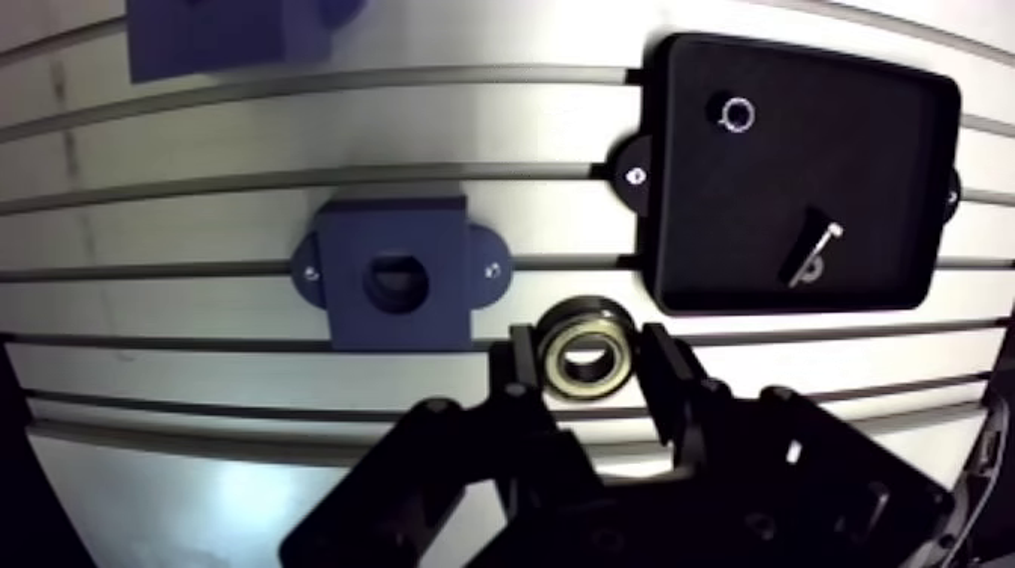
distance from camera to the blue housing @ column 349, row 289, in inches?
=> 11.3 inches
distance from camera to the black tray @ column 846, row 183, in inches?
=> 11.2 inches
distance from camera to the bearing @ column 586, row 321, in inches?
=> 6.8 inches
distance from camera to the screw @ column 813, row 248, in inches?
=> 11.4 inches
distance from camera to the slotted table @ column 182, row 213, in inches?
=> 11.7 inches
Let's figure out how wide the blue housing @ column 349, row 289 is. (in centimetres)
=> 8.3 centimetres
